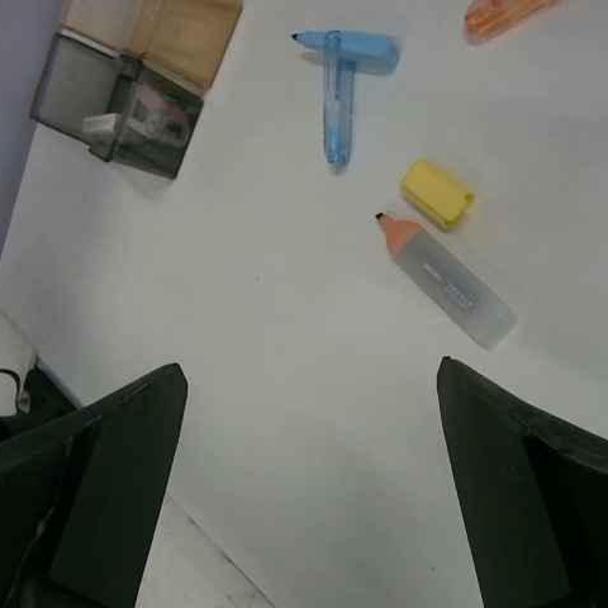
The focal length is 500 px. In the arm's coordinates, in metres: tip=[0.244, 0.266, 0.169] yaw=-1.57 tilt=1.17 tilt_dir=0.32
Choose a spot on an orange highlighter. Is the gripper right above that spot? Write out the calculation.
Orange highlighter: pixel (470, 303)
Going straight down, the gripper lands at: (481, 384)
Error right in the picture: about 0.002 m
Error up in the picture: about 0.041 m
Picture right, in the arm's axes = (cos(yaw), sin(yaw)) = (cos(-1.57), sin(-1.57)) = (0.001, -1.000)
Picture up, in the arm's axes = (-sin(yaw), cos(yaw)) = (1.000, 0.001)
Move = error right * picture right + error up * picture up = 0.002 * (0.001, -1.000) + 0.041 * (1.000, 0.001) = (0.041, -0.002) m
New position = tip + move = (0.244, 0.266) + (0.041, -0.002) = (0.285, 0.264) m
Distance to move = sqrt(0.041^2 + (-0.002)^2) = 0.041 m
Lined up (within 0.02 m)? 0.041 >= 0.02, so no
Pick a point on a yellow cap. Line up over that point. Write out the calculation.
Yellow cap: pixel (431, 189)
Going straight down, the gripper lands at: (481, 384)
Error right in the picture: about -0.012 m
Error up in the picture: about 0.105 m
Picture right, in the arm's axes = (cos(yaw), sin(yaw)) = (cos(-1.57), sin(-1.57)) = (0.001, -1.000)
Picture up, in the arm's axes = (-sin(yaw), cos(yaw)) = (1.000, 0.001)
Move = error right * picture right + error up * picture up = -0.012 * (0.001, -1.000) + 0.105 * (1.000, 0.001) = (0.105, 0.012) m
New position = tip + move = (0.244, 0.266) + (0.105, 0.012) = (0.349, 0.278) m
Distance to move = sqrt(0.105^2 + 0.012^2) = 0.106 m
Lined up before the move (within 0.02 m)? 0.106 >= 0.02, so no
